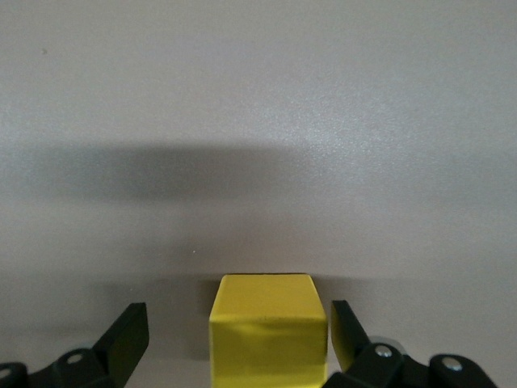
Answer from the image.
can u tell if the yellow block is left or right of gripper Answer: Right
